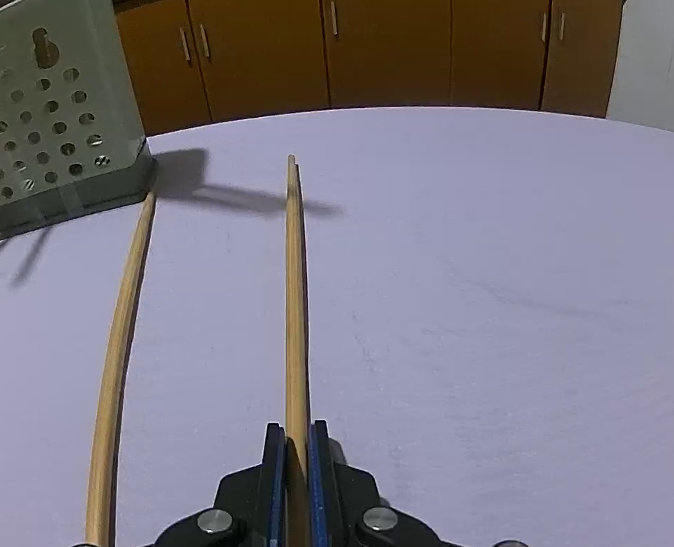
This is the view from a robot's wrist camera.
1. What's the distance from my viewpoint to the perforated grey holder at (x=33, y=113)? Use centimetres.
Roughly 18.8 centimetres
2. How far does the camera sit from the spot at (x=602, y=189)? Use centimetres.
Roughly 24.5 centimetres
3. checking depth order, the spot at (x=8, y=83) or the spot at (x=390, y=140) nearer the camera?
The spot at (x=8, y=83)
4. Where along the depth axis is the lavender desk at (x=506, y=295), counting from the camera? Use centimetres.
Roughly 17.5 centimetres
